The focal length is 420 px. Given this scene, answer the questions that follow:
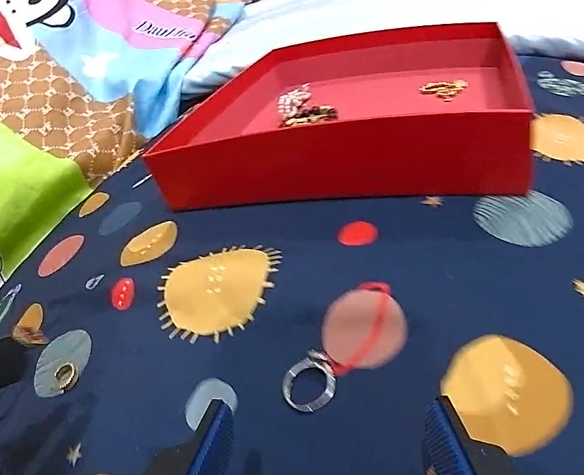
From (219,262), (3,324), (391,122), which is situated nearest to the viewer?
(391,122)

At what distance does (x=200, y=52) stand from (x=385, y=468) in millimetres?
622

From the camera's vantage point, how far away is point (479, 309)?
0.522 ft

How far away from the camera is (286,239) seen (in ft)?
0.769

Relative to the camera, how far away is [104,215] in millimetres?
352

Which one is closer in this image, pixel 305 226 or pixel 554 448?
pixel 554 448

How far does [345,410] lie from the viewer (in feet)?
0.473

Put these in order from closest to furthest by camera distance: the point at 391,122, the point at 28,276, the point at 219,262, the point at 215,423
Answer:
1. the point at 215,423
2. the point at 391,122
3. the point at 219,262
4. the point at 28,276

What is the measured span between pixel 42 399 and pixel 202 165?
0.171m

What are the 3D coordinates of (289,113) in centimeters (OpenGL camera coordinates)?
(-0.4, 11.4, -37.8)

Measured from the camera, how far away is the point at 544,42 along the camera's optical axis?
0.348 m

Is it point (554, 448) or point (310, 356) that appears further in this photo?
point (310, 356)

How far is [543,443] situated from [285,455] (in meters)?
0.091

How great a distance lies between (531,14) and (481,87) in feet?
0.705

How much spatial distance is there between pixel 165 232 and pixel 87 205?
0.163m

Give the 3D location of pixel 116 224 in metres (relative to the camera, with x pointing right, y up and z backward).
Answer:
(-0.144, 0.014, -0.328)

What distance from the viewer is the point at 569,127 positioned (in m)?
0.248

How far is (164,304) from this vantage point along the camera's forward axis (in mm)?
224

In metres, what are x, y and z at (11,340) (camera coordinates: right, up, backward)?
(-0.112, -0.035, -0.137)

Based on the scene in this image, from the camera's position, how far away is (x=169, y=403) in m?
0.171

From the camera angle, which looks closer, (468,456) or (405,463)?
(468,456)

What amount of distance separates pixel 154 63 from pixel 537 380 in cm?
58.0

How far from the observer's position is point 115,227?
323 mm
